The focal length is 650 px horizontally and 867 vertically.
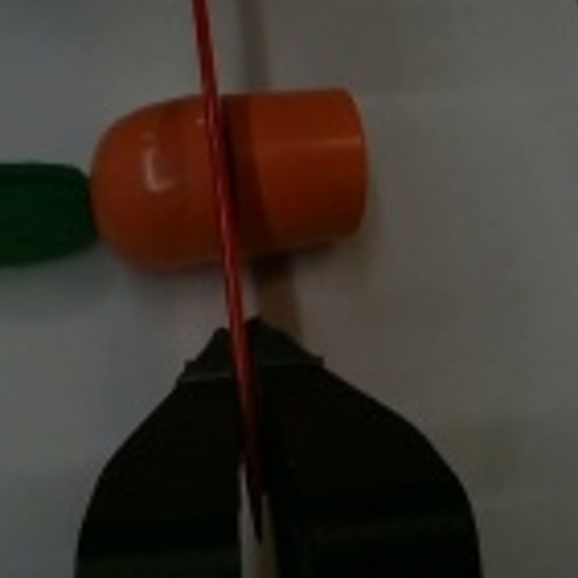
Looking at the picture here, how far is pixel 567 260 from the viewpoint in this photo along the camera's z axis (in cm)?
23.4

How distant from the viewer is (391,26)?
10.25 inches

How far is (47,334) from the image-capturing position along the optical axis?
0.201 metres

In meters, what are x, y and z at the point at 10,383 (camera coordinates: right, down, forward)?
(-0.087, 0.022, 0.194)

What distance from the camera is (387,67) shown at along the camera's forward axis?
25.3cm

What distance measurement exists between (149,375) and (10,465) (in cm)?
4.6

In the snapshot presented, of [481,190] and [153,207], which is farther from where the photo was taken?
[481,190]

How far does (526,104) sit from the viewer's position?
255 mm

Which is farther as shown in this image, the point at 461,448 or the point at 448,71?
the point at 448,71

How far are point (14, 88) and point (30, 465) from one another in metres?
0.108

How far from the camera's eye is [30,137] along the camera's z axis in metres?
0.224

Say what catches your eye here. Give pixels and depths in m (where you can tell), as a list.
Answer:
- white board [526, 202]: 0.240 m
- carrot [231, 174]

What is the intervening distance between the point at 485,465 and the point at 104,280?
12.8 centimetres

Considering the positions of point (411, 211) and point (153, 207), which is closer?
point (153, 207)

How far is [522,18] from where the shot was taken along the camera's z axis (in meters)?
0.270

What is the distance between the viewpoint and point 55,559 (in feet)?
0.590

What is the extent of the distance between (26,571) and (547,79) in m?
0.230

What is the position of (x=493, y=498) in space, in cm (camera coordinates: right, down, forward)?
(6.1, 4.7, 20.2)
